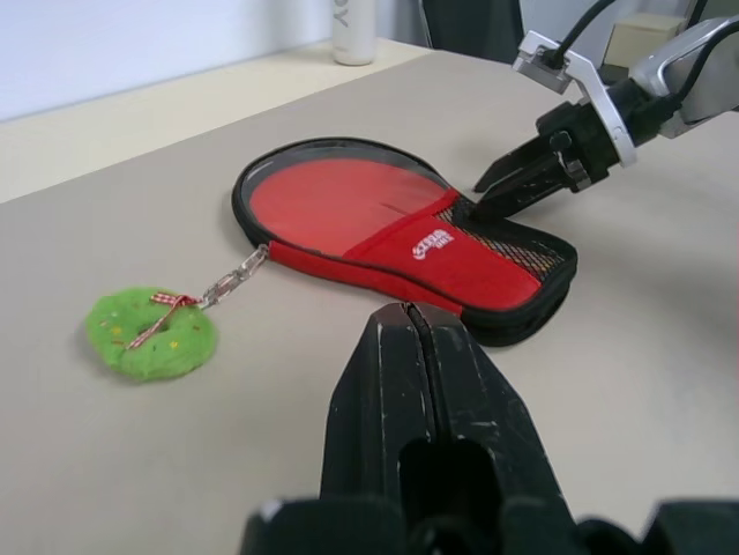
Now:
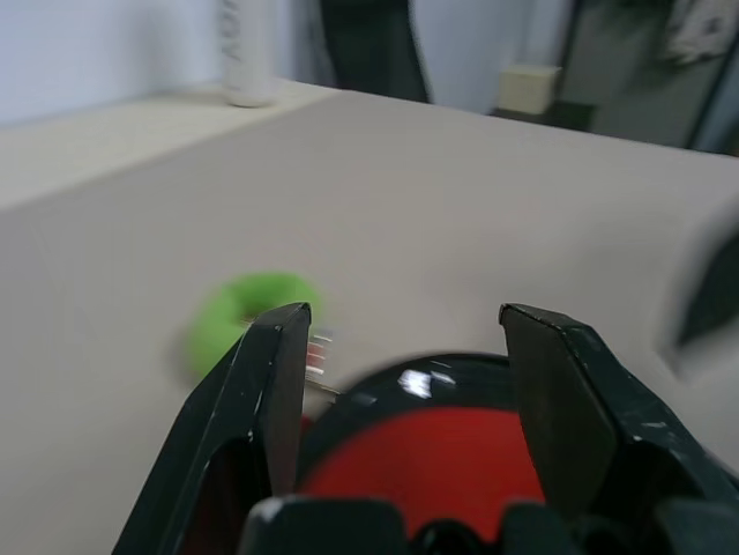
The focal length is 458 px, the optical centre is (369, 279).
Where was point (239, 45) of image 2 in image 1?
[348, 11]
